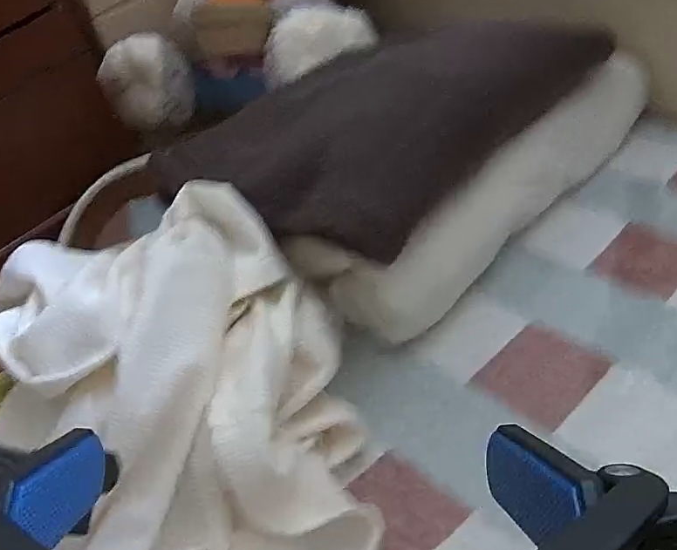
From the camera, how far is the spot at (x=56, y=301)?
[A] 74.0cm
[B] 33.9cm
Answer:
B
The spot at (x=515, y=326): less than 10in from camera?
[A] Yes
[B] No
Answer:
B
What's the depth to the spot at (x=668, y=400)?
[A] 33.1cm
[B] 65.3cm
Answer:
A
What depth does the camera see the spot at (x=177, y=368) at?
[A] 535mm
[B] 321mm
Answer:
B
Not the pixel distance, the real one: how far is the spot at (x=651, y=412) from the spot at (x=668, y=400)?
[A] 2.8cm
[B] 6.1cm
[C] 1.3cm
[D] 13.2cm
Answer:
C
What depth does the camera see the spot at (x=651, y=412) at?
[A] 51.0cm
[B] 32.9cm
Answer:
B
